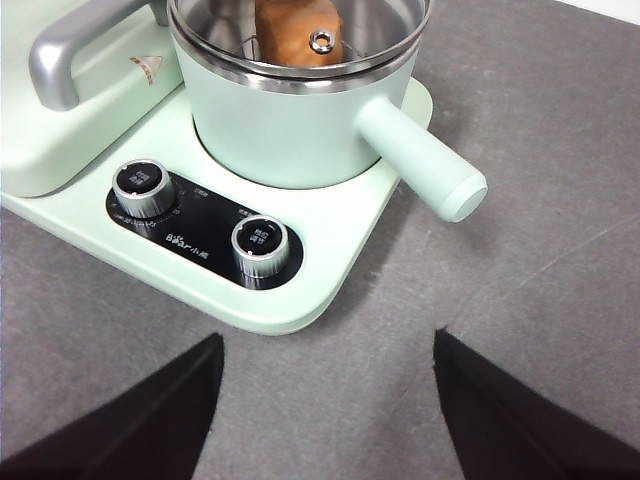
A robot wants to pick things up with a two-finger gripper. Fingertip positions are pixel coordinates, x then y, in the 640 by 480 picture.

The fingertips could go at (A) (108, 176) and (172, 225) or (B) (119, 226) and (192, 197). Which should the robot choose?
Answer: A

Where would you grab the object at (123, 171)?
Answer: [[108, 206], [179, 178]]

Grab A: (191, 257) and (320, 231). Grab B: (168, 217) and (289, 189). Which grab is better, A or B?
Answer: A

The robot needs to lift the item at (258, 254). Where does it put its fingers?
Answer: [[215, 253], [304, 248]]

